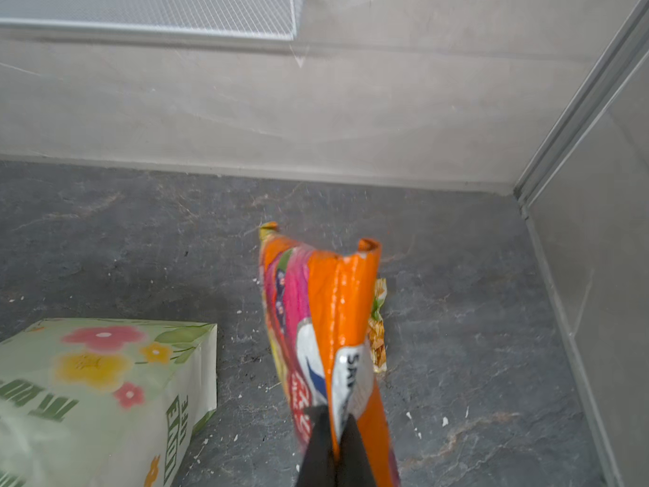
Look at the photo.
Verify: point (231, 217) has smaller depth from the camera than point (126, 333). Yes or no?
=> No.
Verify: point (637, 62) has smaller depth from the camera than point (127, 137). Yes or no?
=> Yes.
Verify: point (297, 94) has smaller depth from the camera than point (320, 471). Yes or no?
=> No.
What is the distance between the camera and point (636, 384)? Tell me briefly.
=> Roughly 0.395 m from the viewpoint.
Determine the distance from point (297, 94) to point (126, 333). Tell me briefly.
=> Estimated: 0.402 m.
